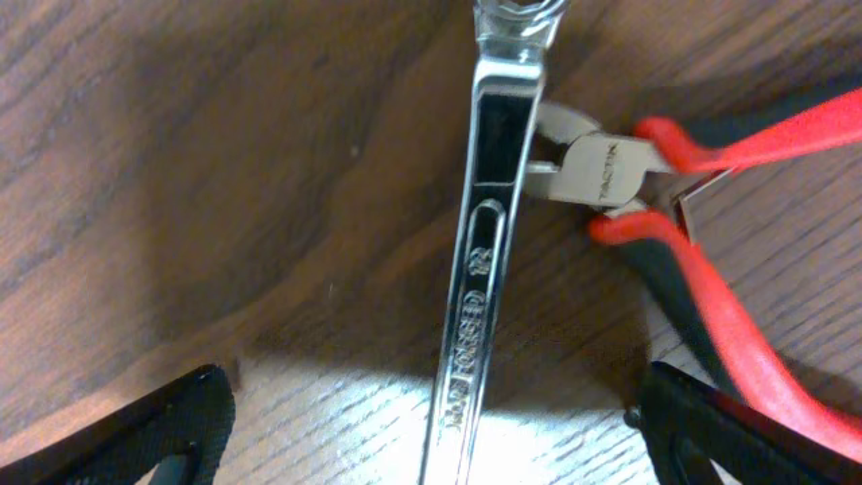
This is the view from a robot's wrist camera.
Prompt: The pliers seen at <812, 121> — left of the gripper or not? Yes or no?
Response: no

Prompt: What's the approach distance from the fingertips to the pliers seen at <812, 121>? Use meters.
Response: That'd be 0.013m.

